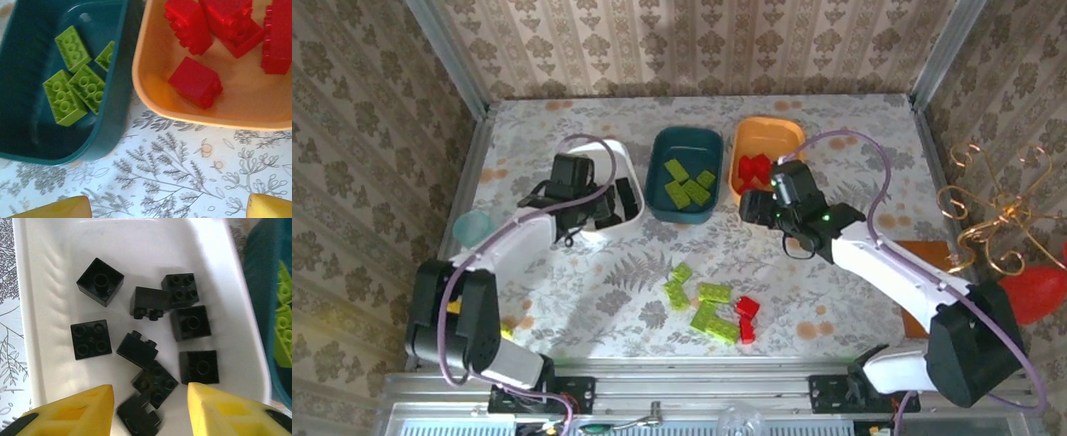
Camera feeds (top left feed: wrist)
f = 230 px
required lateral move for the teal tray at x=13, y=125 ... Left
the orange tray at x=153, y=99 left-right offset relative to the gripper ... Left: 1.2 cm
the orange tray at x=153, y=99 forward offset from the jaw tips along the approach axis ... 11.8 cm
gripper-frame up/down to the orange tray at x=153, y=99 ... Up: 0.4 cm
